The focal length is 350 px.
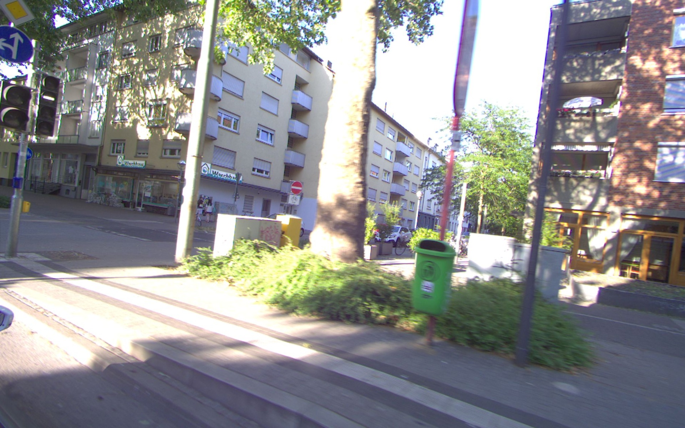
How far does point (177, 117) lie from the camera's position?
2388 centimetres

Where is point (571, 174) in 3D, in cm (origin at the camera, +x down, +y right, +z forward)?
(-245, 1172, 1818)

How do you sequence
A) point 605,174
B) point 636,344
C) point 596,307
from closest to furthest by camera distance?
point 636,344
point 596,307
point 605,174

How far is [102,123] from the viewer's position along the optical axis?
31.3m

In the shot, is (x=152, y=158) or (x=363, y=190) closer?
(x=363, y=190)

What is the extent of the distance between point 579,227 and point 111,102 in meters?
36.2

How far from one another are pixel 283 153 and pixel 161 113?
33.9 ft

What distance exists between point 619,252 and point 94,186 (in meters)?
37.8

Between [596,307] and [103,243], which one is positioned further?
[103,243]

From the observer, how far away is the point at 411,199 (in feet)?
178

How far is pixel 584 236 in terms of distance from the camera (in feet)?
70.8

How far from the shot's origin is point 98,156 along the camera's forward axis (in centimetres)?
3074

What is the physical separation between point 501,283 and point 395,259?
30.1 ft

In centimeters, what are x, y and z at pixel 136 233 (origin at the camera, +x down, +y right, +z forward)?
(36, -827, 1402)

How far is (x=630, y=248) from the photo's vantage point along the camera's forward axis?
55.6 ft

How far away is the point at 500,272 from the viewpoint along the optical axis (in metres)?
6.39

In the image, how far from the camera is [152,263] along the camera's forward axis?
774 centimetres

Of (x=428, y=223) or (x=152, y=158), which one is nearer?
(x=152, y=158)

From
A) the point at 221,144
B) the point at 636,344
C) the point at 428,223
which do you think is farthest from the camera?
the point at 428,223

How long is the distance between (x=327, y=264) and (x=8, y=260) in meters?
5.90

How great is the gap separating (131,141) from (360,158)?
2981cm

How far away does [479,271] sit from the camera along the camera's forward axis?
20.2ft

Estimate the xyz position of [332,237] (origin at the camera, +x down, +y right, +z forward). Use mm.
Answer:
(196, -161, 5054)
